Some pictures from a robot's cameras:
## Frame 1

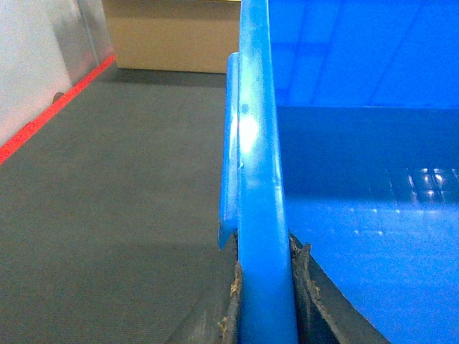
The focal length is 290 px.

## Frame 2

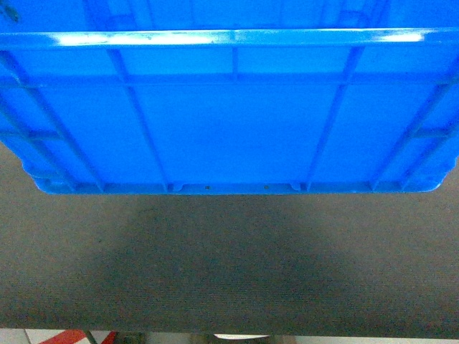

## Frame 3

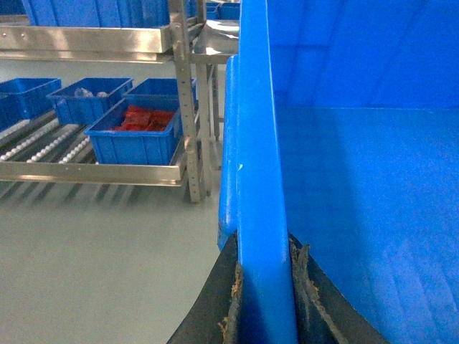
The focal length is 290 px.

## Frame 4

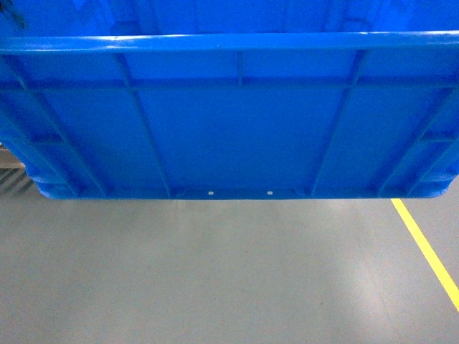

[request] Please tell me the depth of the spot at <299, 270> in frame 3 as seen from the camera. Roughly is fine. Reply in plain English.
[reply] About 8 centimetres.
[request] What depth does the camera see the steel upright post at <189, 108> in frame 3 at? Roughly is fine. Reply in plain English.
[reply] Looks like 119 centimetres.
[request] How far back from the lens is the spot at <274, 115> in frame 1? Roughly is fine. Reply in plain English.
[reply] Roughly 12 centimetres.
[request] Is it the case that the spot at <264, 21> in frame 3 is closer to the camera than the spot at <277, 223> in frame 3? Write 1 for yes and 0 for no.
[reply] 0
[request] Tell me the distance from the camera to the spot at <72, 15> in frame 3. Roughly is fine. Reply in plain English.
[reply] Looks like 90 centimetres.
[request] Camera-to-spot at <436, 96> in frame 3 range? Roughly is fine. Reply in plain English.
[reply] It's 29 centimetres away.
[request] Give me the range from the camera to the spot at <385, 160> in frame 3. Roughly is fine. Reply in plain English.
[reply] Approximately 28 centimetres.
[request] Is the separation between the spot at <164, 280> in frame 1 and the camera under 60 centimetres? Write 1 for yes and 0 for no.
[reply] 1
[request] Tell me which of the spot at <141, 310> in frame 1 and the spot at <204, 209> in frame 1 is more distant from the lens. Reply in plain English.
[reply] the spot at <204, 209> in frame 1
